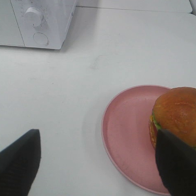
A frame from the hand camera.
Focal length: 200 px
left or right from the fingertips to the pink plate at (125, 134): Right
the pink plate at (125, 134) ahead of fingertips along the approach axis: 22 cm
